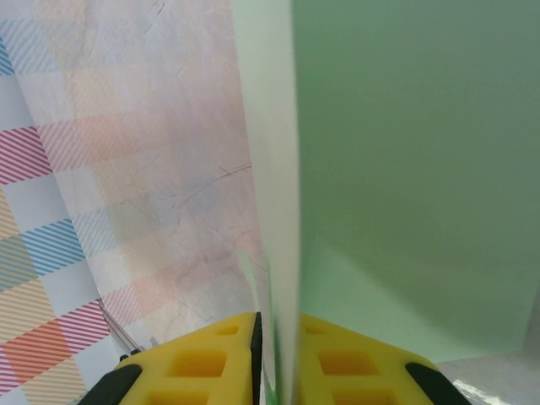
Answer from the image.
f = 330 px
Estimate depth: the paper at column 406, row 168. (in mm)
Answer:
84 mm
I'm checking: point column 527, row 92 further than 100 mm from the camera? Reply YES or NO.
Answer:
NO
Tell me the distance between the paper at column 406, row 168 and point column 337, row 355. (in mm)
Answer:
48 mm
Any idea how far point column 527, row 92 is from point column 467, row 112, in mm?
Answer:
10 mm
For my depth test, please say which of point column 451, row 26 and point column 208, row 303 is the farther object.
Answer:
point column 208, row 303
Which would the camera see as farther away: point column 84, row 71 or point column 467, row 112?
Answer:
point column 84, row 71
Is the camera more than 30 mm away from point column 337, row 355? Reply YES or NO.
Answer:
YES
At what distance from the camera does point column 378, row 14 appear, in mm?
Answer:
76 mm
